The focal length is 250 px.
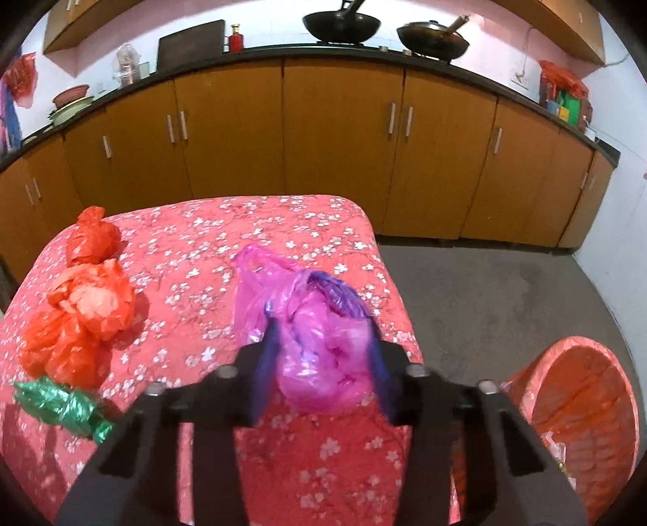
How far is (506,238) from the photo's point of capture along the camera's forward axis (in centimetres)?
98.5

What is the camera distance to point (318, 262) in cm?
21.5

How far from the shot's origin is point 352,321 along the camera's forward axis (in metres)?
0.112

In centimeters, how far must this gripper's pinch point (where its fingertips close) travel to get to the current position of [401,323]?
7.1

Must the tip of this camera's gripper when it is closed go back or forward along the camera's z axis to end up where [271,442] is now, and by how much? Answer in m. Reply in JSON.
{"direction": "back", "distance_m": 0.022}

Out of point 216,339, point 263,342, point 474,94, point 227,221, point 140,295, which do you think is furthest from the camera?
point 474,94

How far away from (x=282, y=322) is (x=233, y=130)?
2.618 ft

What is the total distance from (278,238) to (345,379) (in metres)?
0.164

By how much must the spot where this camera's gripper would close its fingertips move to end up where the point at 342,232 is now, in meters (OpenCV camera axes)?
(0.019, -0.069, 0.121)

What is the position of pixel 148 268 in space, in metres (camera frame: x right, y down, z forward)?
(-0.173, 0.004, 0.204)

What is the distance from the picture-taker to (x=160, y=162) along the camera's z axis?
0.745 meters

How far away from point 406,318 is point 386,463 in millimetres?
109

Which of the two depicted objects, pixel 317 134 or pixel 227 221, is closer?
pixel 227 221

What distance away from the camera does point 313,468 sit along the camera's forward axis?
0.319 feet

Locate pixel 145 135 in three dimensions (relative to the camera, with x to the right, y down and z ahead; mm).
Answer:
(-664, -483, 662)

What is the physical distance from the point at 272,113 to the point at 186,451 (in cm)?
82.5

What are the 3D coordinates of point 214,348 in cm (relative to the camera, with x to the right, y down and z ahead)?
(-7.3, 5.7, 15.0)

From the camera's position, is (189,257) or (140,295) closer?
(140,295)

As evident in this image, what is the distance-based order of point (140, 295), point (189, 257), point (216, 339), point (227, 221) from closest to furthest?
point (216, 339)
point (140, 295)
point (189, 257)
point (227, 221)

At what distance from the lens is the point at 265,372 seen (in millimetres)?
84

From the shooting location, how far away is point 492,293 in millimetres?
856

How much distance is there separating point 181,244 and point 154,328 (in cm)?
10.4

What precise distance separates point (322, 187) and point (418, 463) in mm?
873

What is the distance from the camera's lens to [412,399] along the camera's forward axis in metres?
0.067

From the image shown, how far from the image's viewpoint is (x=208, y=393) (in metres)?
0.065

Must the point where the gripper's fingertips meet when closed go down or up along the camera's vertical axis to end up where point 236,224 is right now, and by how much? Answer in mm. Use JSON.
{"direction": "up", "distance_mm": 79}

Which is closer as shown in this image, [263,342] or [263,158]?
[263,342]
